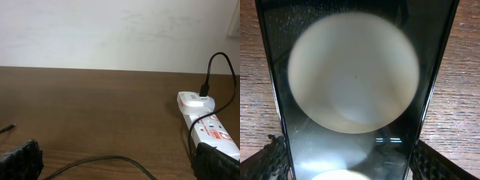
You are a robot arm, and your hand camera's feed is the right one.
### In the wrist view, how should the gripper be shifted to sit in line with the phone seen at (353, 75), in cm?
0.1 centimeters to the right / 4.7 centimeters up

